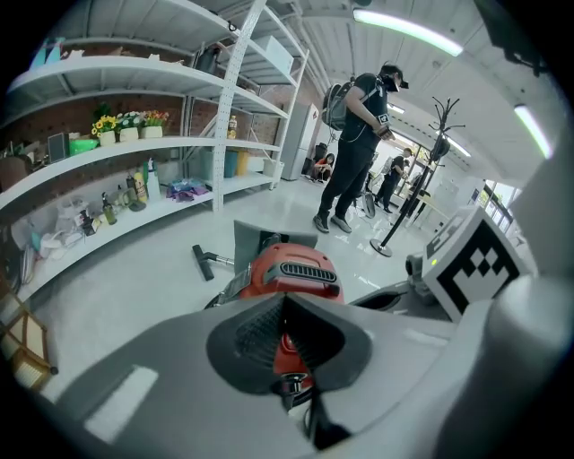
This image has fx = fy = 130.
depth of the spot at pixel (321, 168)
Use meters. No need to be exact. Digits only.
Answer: 2.9
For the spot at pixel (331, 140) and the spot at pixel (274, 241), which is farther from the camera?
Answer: spot at pixel (331, 140)
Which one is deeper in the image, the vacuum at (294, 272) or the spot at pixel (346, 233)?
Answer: spot at pixel (346, 233)
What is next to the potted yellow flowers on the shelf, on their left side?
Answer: A bright green object is next to the potted yellow flowers on their left.
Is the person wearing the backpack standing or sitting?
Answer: Standing upright
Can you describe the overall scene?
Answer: This is a bright indoor room with a pale, shiny floor and long ceiling lights. White metal shelves on the left hold flowers, bottles and other items, and a red vacuum cleaner sits on the floor in front of the gripper. A person in dark clothes with a backpack stands nearby, with other people further back.
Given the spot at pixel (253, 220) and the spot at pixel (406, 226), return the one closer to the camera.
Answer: spot at pixel (253, 220)
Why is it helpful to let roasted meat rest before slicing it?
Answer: Resting lets the juices settle back into the meat, so less runs out when it is cut.
